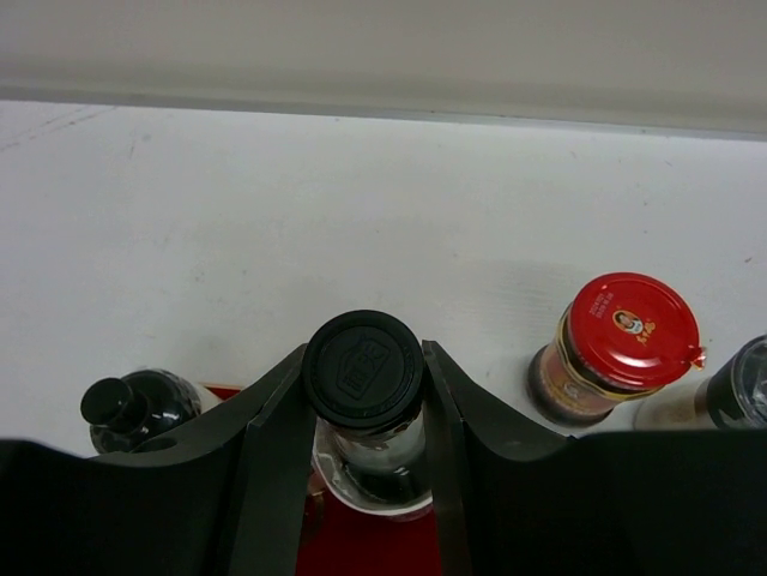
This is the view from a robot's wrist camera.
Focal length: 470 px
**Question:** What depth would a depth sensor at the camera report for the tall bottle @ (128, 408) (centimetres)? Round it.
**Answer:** 24

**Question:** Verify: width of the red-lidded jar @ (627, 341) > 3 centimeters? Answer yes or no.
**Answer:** yes

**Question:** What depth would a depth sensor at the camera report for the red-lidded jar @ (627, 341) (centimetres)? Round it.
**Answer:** 24

